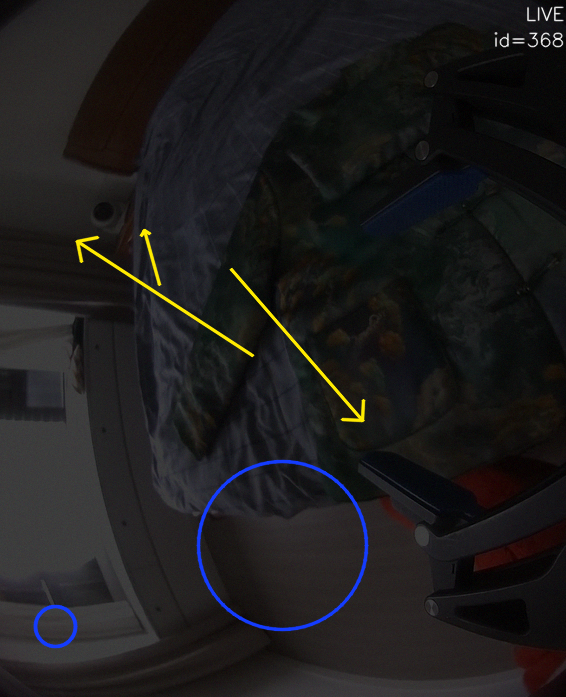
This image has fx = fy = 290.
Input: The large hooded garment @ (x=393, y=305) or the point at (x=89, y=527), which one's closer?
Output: The large hooded garment @ (x=393, y=305) is nearer the lens.
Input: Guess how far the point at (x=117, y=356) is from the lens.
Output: About 71.0 in.
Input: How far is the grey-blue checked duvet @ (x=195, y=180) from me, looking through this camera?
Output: Somewhere near 27.0 in.
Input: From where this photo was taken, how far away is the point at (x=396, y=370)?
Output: Approximately 9.8 in.
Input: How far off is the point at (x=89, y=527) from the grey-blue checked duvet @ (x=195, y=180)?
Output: Best guess: 101.8 in.
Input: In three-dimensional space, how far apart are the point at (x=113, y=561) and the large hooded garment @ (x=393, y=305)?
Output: Just about 93.6 in.
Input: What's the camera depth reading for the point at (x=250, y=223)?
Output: The camera is 17.6 in from the point at (x=250, y=223).
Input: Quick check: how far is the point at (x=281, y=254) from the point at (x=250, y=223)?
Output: I get 4.4 in.
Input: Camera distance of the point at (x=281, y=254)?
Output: Roughly 15.2 in from the viewpoint.
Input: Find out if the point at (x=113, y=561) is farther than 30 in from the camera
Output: yes
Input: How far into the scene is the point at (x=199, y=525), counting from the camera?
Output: That's 62.4 in.
